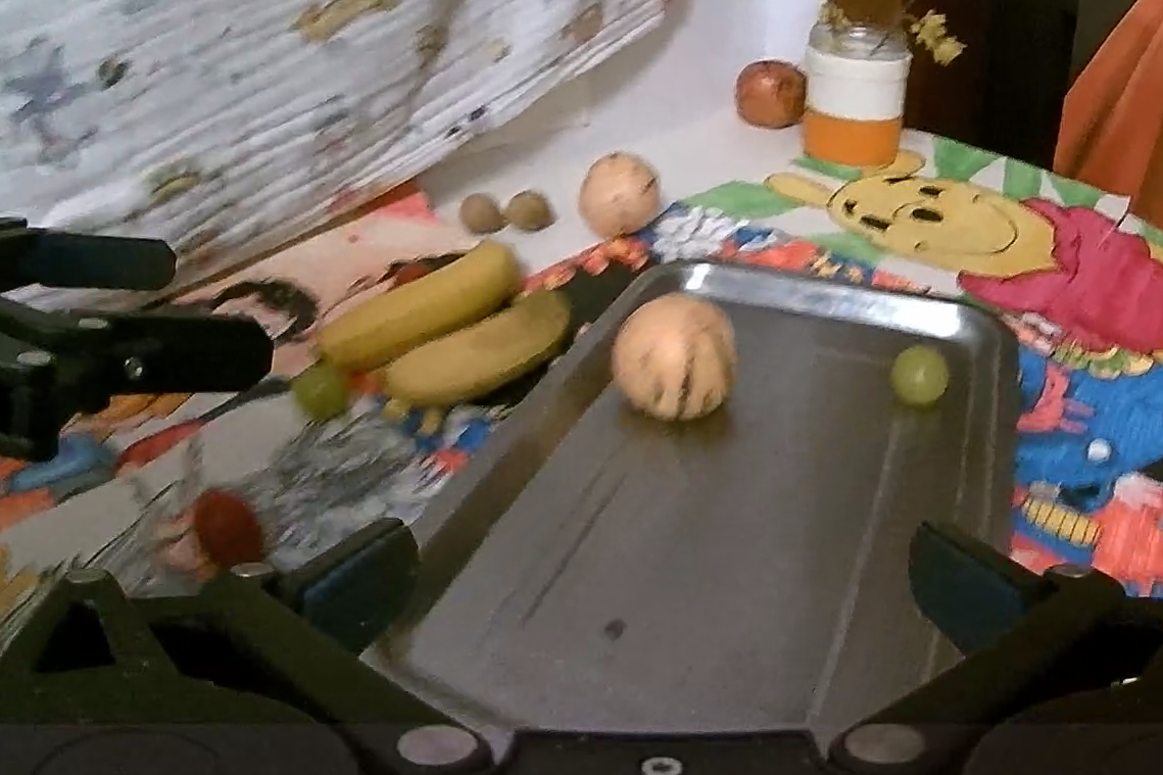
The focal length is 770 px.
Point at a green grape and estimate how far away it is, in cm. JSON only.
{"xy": [920, 376], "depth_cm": 33.2}
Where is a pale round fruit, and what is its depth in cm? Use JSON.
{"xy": [675, 358], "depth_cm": 31.6}
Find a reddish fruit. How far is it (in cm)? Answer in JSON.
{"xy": [769, 93], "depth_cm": 64.1}
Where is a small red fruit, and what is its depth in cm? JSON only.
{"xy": [231, 524], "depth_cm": 24.6}
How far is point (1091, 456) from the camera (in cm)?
30.4
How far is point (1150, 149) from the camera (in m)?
0.67
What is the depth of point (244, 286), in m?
0.42
